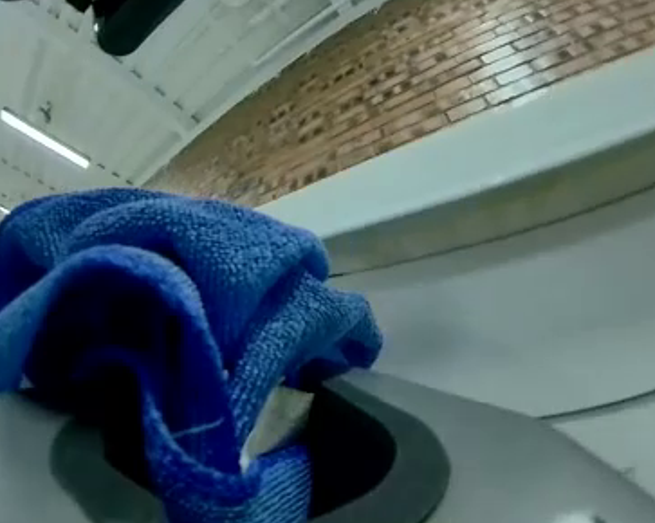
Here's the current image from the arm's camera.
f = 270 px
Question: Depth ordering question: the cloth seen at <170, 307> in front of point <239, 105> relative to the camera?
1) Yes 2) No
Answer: 1)

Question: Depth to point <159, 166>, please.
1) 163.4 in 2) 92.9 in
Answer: 2)

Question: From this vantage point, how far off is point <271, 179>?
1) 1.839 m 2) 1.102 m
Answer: 2)

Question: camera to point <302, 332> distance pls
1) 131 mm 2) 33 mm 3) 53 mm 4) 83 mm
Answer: 4)

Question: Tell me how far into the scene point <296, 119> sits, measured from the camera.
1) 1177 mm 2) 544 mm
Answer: 1)

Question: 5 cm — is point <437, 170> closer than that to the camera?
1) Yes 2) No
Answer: 2)

